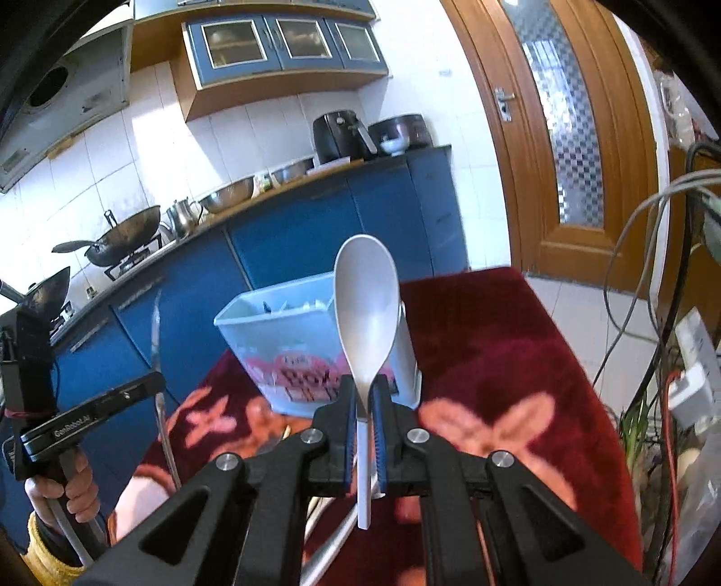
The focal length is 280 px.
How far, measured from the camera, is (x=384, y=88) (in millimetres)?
1278

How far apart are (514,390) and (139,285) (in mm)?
789

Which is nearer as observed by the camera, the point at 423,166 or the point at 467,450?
the point at 467,450

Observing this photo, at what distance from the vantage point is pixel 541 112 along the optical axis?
82.2cm

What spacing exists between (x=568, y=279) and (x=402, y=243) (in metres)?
0.962

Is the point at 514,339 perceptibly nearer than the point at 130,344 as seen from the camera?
Yes

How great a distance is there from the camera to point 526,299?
0.363m

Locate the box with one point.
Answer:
(280, 334)

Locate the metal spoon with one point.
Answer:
[156, 334]

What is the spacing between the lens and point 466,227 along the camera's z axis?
153.2 cm

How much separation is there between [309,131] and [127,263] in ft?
3.780

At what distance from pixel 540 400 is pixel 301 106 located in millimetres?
1653

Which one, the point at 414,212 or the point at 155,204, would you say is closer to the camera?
the point at 155,204

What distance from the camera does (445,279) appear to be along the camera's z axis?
48.6 cm

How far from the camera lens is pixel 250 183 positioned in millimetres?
819

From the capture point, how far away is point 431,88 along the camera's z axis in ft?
3.653

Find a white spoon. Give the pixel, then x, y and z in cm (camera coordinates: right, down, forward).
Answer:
(366, 311), at (0.2, -0.1, 12.3)

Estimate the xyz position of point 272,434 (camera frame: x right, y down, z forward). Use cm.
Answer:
(-10.3, 14.1, 28.7)

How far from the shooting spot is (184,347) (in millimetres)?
645

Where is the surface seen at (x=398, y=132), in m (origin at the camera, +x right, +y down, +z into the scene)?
(0.185, -0.915, 1.181)
